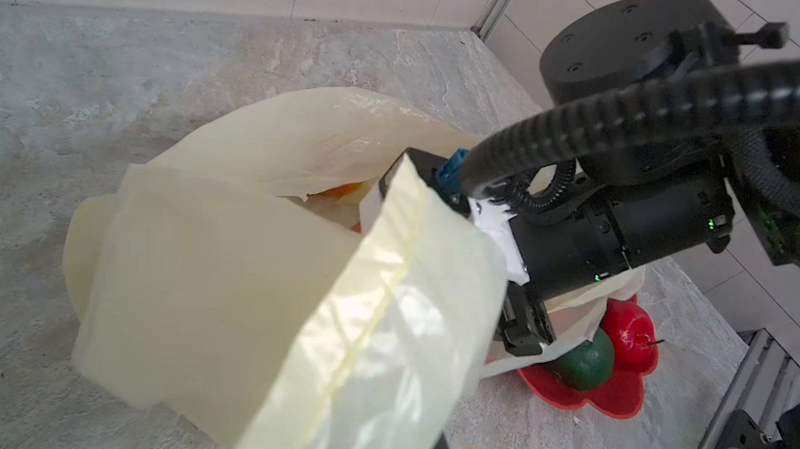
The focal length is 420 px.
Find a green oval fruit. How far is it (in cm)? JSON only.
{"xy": [583, 368], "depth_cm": 39.0}
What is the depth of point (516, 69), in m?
0.925
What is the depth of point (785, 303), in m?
0.648
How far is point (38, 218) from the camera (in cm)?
32.4
